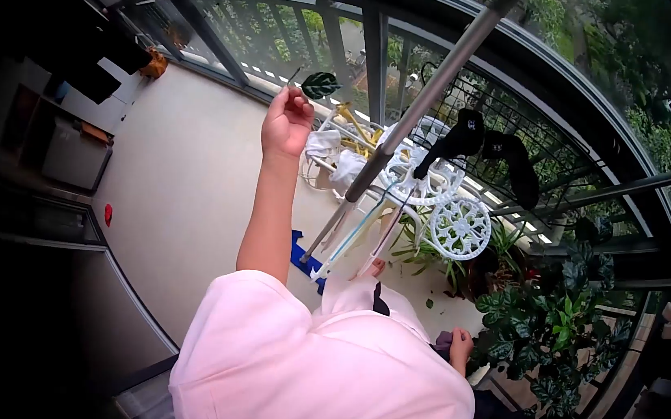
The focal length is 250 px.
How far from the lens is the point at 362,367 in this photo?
0.675 ft

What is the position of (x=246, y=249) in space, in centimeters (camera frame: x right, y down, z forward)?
(-13.7, 6.0, 36.2)

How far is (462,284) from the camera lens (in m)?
1.013

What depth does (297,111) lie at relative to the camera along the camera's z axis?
0.367 metres

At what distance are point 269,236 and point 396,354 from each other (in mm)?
236

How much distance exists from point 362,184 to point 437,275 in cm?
87.7

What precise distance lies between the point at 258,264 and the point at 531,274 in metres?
1.007

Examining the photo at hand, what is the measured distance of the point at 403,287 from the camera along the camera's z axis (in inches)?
49.34

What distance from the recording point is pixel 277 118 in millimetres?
330

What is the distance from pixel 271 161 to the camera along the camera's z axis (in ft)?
1.128

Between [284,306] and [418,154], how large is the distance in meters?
0.435

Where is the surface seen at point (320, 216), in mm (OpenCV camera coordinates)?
(-82, 39, 1406)

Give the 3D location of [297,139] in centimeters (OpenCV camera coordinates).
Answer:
(-5.7, -10.3, 35.5)

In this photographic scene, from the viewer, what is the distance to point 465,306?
1093 mm

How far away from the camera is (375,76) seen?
64.7 centimetres

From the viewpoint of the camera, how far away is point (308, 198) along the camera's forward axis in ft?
4.557
